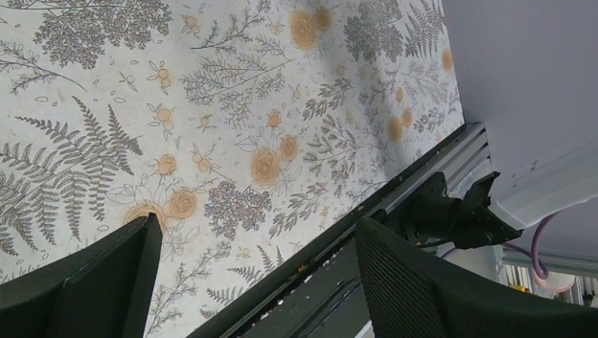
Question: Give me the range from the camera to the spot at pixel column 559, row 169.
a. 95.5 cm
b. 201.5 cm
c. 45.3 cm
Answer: c

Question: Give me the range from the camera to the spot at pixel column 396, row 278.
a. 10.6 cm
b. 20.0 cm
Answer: a

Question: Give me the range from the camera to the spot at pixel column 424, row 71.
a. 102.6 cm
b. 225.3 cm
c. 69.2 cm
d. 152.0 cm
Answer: c

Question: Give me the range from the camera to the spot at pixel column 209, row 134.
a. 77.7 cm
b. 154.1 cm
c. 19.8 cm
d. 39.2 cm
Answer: d

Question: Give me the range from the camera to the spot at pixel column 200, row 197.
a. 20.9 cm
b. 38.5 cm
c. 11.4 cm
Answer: b

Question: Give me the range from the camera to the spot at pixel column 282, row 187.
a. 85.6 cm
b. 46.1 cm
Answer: b

